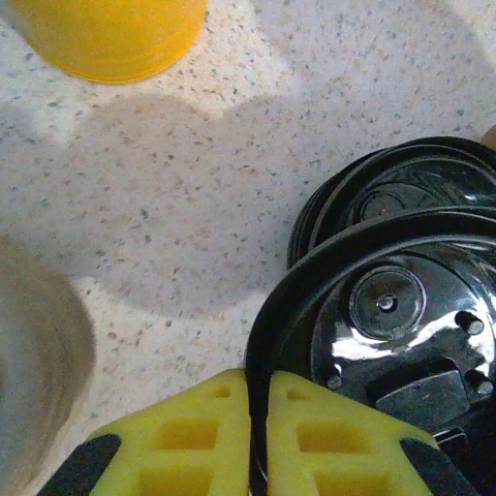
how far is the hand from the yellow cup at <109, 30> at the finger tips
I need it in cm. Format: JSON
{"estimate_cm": 14.3}
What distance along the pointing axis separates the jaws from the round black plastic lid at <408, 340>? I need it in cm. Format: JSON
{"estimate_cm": 1.2}
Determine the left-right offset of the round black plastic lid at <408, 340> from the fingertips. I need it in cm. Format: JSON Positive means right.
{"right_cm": 3.8}
